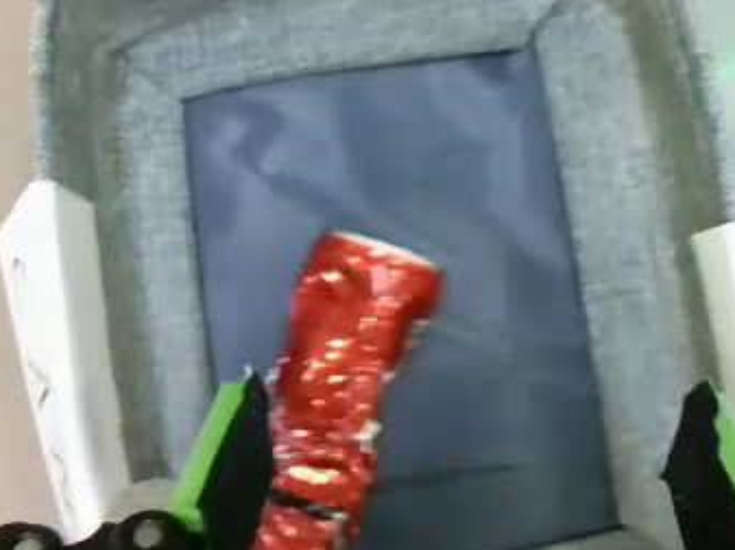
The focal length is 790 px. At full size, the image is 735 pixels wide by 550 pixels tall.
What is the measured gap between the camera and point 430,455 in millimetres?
264

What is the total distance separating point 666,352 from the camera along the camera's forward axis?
9.39 inches

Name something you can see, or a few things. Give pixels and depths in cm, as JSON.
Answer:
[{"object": "red can", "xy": [336, 389], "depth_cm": 24.9}]

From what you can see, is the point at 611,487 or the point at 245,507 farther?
the point at 611,487

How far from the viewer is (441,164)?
0.272 m

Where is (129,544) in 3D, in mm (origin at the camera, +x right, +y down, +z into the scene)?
(-33, 36, 100)

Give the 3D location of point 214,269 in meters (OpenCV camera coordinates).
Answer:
(-0.053, -0.002, 0.267)

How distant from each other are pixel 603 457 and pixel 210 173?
0.558ft

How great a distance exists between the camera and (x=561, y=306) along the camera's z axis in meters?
0.271

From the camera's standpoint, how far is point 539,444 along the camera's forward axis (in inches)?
10.48

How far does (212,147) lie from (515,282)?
0.379 ft

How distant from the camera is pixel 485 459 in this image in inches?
10.40

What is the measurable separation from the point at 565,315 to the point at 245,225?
11.6 centimetres

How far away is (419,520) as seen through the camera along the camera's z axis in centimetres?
26.0

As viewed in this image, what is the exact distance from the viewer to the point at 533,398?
26.8cm
